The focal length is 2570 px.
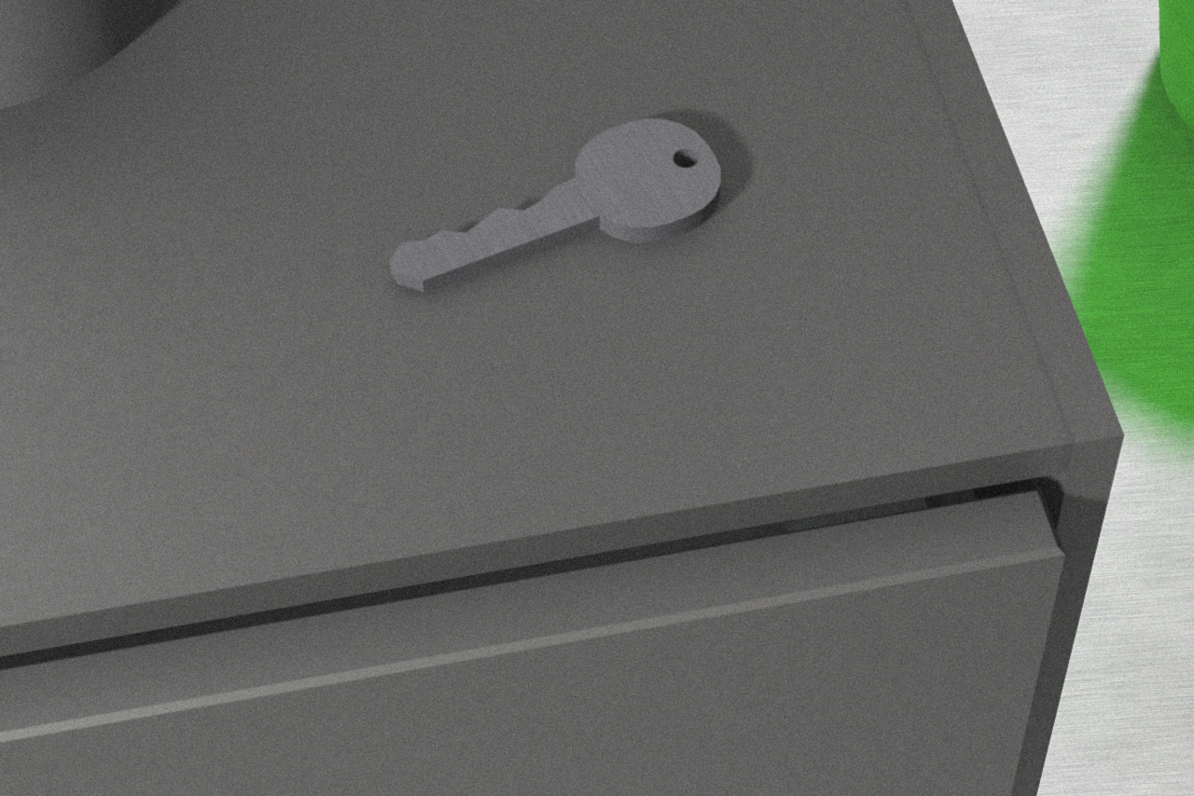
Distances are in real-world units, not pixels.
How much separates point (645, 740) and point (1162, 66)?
51.9 centimetres

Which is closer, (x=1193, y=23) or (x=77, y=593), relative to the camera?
(x=77, y=593)

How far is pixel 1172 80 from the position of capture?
83.9 centimetres

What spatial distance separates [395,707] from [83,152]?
106 millimetres

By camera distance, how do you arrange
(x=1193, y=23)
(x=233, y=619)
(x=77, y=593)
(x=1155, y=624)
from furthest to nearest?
1. (x=1193, y=23)
2. (x=1155, y=624)
3. (x=233, y=619)
4. (x=77, y=593)

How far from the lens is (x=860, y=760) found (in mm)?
408

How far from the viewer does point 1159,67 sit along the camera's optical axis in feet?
2.82

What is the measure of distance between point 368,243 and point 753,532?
6.89 inches

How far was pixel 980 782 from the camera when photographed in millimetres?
422

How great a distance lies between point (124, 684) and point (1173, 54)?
55.3cm

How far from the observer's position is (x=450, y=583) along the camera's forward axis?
1.775 feet

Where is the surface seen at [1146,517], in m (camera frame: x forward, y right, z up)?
(0.750, 0.160, -0.035)

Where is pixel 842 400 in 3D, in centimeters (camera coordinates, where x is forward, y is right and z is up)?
(37.5, 3.6, 0.0)

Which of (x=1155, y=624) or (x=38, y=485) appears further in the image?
(x=1155, y=624)

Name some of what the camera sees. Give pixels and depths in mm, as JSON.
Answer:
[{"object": "key", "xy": [602, 195], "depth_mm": 395}]

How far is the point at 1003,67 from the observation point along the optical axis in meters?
0.86

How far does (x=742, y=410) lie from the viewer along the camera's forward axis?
374 mm

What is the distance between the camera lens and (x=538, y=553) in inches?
14.38
